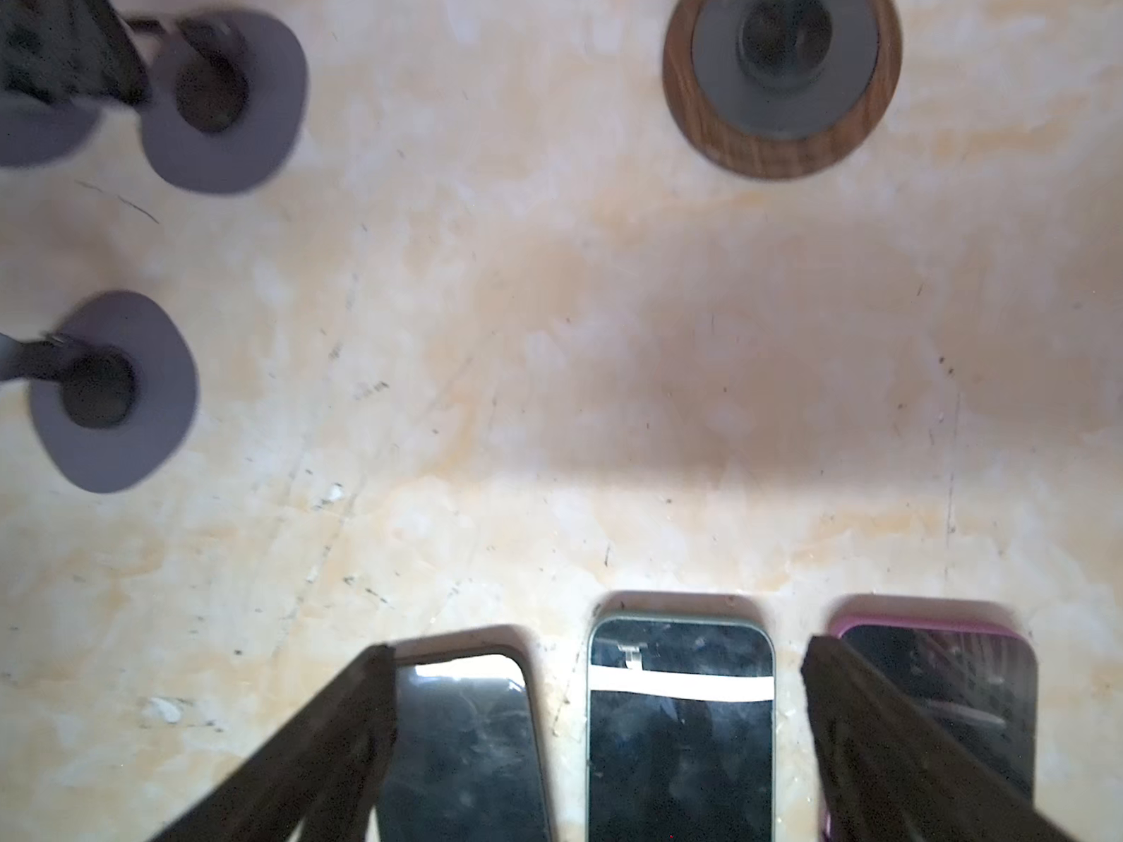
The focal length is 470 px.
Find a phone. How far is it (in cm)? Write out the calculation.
Position in the image: (680, 674)
Edges: (588, 728), (774, 730)
Apparent size = sqrt((774 - 588)^2 + (730 - 728)^2) = 186 px
True size ≈ 7.1 cm
Distance = focal length * true size / apparent size = 470 * 7.1 / 186 = 17.9 cm
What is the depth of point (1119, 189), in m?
0.182
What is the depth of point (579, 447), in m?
0.198
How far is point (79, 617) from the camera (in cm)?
21.6
